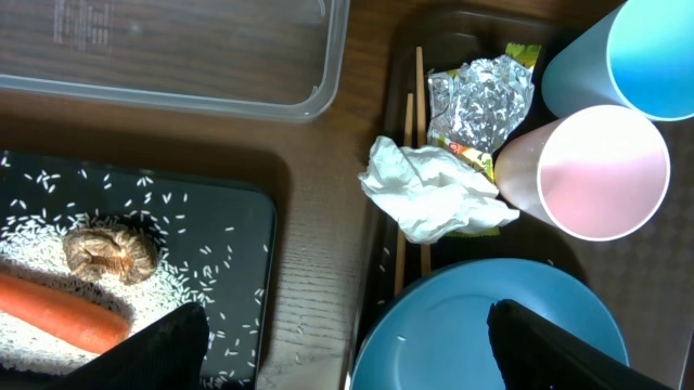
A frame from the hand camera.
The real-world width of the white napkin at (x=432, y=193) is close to 6 cm.
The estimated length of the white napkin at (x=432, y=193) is 10 cm.
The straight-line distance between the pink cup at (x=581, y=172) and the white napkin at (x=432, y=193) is 11 cm.
